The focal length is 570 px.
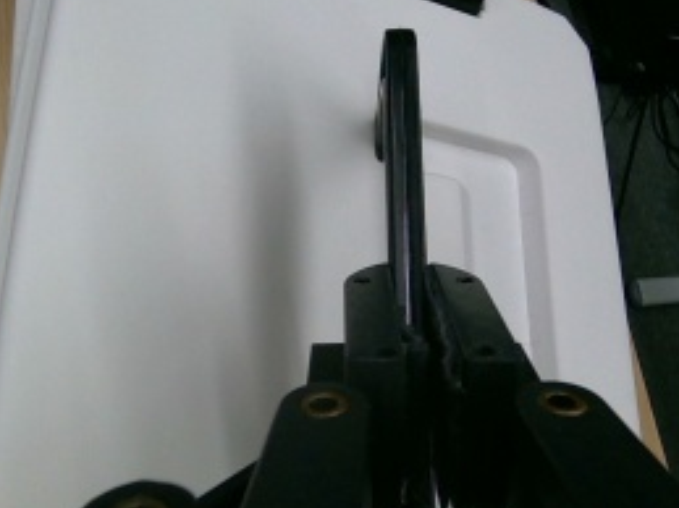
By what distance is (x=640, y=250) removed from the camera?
57.79 inches

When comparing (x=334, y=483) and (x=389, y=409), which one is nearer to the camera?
(x=334, y=483)

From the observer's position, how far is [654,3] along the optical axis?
4.836 ft

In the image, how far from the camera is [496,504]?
7.7cm

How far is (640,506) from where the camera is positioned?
52mm

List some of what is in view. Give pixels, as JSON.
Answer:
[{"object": "handle", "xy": [402, 127]}, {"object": "lid", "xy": [200, 221]}]

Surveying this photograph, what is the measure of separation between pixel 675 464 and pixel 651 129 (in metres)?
0.93

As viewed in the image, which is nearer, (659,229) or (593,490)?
(593,490)

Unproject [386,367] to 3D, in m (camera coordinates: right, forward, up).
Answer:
(0.006, 0.077, -0.016)

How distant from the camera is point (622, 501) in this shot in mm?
52

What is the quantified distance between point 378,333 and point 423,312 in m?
0.02

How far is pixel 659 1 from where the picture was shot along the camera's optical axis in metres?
1.47

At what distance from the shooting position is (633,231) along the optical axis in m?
1.48

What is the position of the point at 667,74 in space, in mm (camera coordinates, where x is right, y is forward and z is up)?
(943, 1611, 516)

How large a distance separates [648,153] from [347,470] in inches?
70.88

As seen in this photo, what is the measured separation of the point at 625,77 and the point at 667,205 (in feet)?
1.26

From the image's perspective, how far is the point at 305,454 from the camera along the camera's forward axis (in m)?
0.06

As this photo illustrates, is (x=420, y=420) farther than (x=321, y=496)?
Yes
